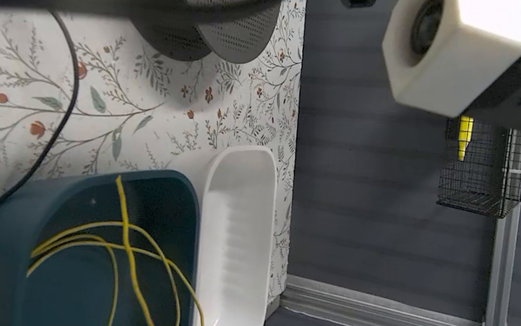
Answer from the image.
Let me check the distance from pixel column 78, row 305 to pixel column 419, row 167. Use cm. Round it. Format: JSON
{"estimate_cm": 57}

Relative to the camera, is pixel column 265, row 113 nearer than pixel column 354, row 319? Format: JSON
{"estimate": true}

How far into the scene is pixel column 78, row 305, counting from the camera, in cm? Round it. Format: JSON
{"estimate_cm": 35}

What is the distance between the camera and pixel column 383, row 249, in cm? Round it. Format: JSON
{"estimate_cm": 75}

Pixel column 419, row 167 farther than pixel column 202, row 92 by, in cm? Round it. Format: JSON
{"estimate_cm": 23}

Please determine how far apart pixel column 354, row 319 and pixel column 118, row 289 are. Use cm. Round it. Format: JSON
{"estimate_cm": 51}

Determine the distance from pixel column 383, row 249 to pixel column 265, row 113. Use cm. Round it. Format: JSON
{"estimate_cm": 34}

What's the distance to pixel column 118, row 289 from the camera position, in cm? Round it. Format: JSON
{"estimate_cm": 39}

